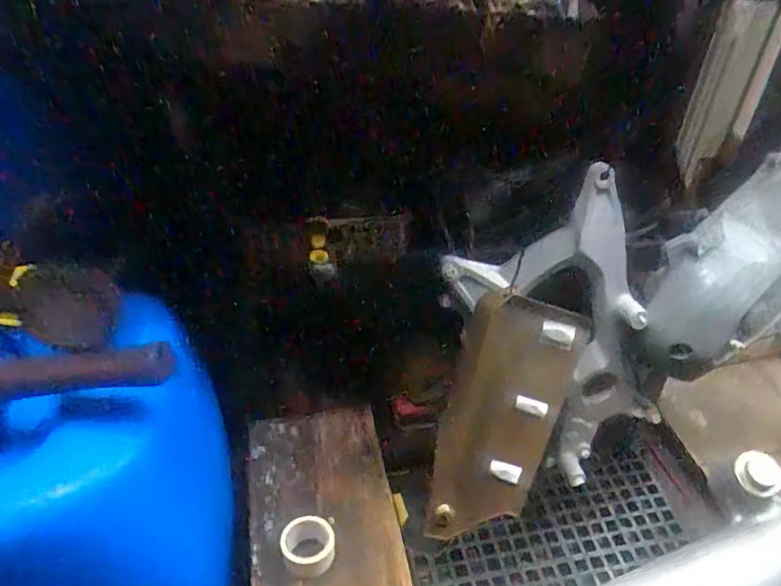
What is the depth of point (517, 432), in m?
0.658
